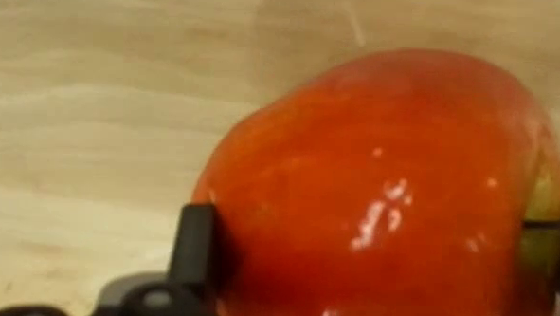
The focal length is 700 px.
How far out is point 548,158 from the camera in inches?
5.87

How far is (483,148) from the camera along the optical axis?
0.445 ft

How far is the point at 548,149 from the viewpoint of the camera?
5.92 inches

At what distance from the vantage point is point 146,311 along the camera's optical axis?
0.363 feet

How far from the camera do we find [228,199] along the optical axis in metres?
0.146

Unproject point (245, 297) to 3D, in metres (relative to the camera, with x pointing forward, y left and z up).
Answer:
(0.143, 0.007, -0.029)

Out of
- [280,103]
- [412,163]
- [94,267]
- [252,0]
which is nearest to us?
[412,163]

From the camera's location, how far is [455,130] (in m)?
0.136

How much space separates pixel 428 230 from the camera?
13.1 centimetres

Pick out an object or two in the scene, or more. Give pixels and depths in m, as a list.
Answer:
- apple [379,177]: 0.132 m

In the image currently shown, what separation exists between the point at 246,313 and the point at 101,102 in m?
0.096

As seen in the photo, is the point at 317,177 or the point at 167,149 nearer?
the point at 317,177

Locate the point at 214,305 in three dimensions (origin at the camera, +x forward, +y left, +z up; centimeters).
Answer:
(13.4, 1.3, -2.9)

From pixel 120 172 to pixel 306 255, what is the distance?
0.105 meters

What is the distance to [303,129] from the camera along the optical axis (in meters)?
0.141

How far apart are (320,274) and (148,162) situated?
10.0cm

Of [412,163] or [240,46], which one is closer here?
[412,163]
